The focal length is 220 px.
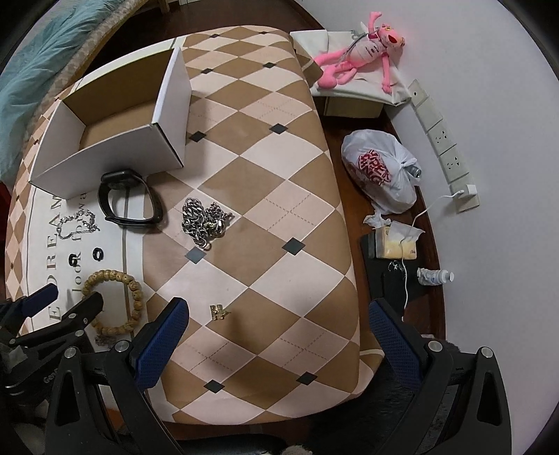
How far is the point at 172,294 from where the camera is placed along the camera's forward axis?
0.165 metres

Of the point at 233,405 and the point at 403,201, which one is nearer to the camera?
the point at 233,405

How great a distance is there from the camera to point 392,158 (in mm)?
514

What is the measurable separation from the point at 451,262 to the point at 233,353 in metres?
0.686

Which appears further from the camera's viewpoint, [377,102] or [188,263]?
[377,102]

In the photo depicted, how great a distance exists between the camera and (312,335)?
16.9cm

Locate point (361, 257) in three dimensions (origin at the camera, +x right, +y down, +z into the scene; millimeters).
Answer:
(262, 59, 636)

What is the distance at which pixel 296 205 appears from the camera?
0.608ft

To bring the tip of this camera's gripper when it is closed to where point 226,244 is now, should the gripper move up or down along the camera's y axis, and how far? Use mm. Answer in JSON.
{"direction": "up", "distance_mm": 32}

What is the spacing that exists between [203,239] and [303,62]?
0.378 m

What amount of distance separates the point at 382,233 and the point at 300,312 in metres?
0.510

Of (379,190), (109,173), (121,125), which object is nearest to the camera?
(109,173)

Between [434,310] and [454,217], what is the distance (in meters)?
0.339

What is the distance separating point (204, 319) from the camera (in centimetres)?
16.4

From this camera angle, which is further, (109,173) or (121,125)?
(121,125)

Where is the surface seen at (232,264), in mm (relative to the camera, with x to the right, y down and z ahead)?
(-37, 21, 174)

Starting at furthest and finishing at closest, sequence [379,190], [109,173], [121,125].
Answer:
1. [379,190]
2. [121,125]
3. [109,173]

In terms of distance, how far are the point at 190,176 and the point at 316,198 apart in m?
0.117

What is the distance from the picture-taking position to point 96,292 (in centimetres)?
15.2

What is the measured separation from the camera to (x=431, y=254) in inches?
23.39

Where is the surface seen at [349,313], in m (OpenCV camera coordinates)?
(0.063, 0.066, 0.174)

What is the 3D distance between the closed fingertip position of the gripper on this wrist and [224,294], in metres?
0.060

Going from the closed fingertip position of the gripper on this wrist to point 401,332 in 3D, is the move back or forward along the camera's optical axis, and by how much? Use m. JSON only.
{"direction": "back", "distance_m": 0.057}

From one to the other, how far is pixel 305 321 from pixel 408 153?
602mm

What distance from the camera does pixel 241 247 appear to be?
0.176 meters

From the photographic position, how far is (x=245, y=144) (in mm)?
193

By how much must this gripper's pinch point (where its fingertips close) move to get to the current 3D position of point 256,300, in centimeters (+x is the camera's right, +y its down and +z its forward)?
(-1.7, 1.4, 4.1)
